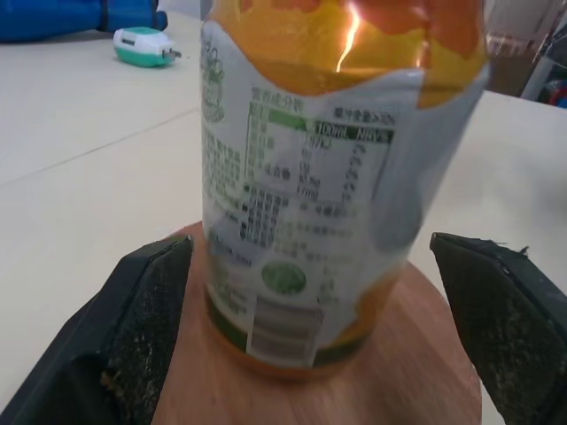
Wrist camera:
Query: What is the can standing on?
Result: It stands on a round brown board on a white table.
Query: The can at (337, 177) from the surface at (471, 359), distance in cm? Just the number.
Result: 5.4
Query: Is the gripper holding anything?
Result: No, its black fingers are open on either side of a can without visibly gripping it.
Query: In this picture, how far from the camera is the surface at (143, 303) in cm? Just the number.
Result: 6.7
Query: How far is the surface at (53, 181) from the surface at (478, 329) in cm? Just the number.
Result: 22.7
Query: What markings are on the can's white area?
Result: Printed Chinese text and a nutrition table
